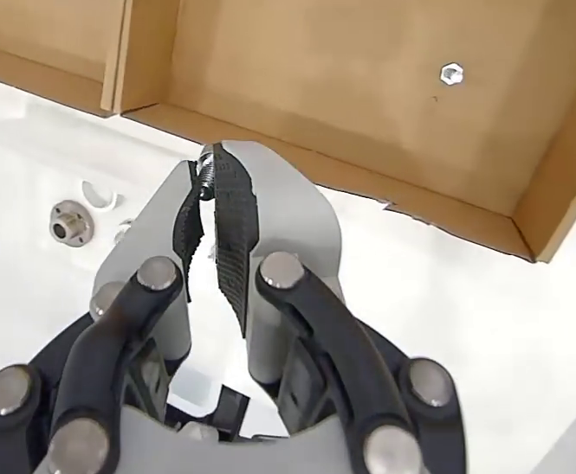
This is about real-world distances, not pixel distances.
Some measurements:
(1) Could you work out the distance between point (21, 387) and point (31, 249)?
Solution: Around 50.8 cm, point to point.
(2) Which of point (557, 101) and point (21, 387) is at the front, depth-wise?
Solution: Point (21, 387) is the nearer one.
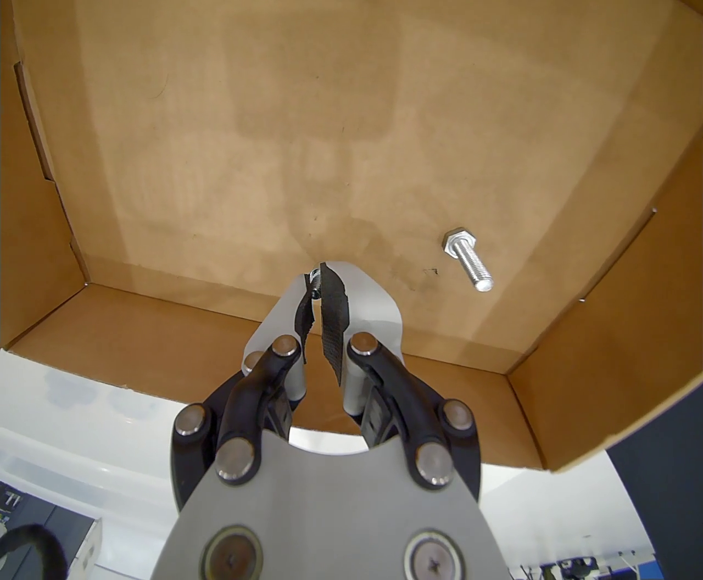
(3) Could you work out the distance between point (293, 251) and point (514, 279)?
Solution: Around 12.2 cm, point to point.
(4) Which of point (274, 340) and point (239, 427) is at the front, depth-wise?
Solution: Point (239, 427) is the nearer one.
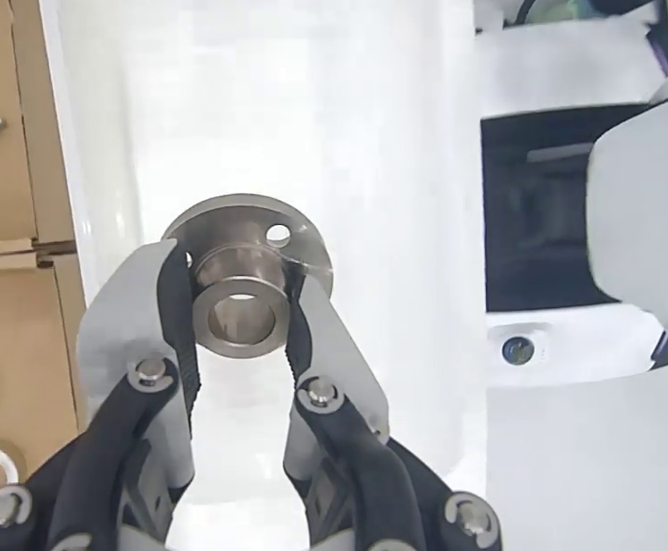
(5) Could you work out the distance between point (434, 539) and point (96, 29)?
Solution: Around 34.5 cm, point to point.
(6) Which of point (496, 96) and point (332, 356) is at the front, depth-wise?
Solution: Point (332, 356) is the nearer one.
